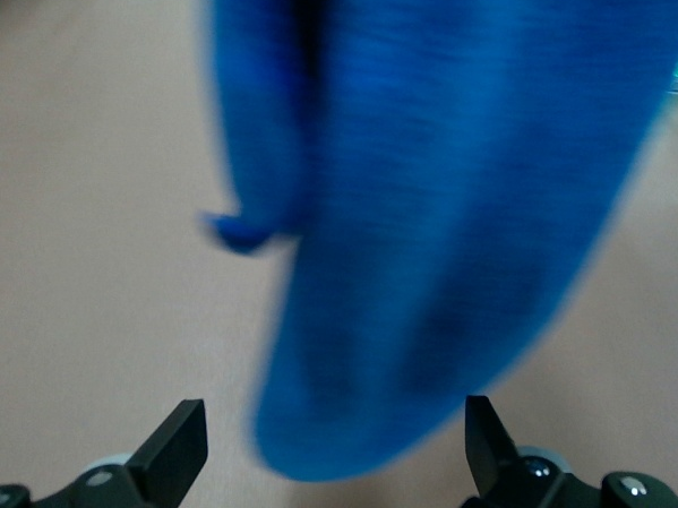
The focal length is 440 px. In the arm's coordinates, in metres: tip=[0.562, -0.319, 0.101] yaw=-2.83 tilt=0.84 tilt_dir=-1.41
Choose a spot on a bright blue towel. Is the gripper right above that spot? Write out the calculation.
Bright blue towel: at (436, 122)
Going straight down, the gripper lands at: (338, 407)
Offset right in the picture ≈ 0.013 m
Offset up in the picture ≈ 0.030 m
Picture right, in the arm's axes = (cos(yaw), sin(yaw)) = (cos(-2.83), sin(-2.83)) = (-0.952, -0.307)
Picture up, in the arm's axes = (-sin(yaw), cos(yaw)) = (0.307, -0.952)
Move = offset right * picture right + offset up * picture up = 0.013 * (-0.952, -0.307) + 0.030 * (0.307, -0.952) = (-0.003, -0.033) m
Goal = tip + move = (0.562, -0.319) + (-0.003, -0.033) = (0.559, -0.352) m
Distance to move = sqrt((-0.003)^2 + (-0.033)^2) = 0.033 m
Lined up (within 0.02 m)? 0.033 >= 0.02, so no
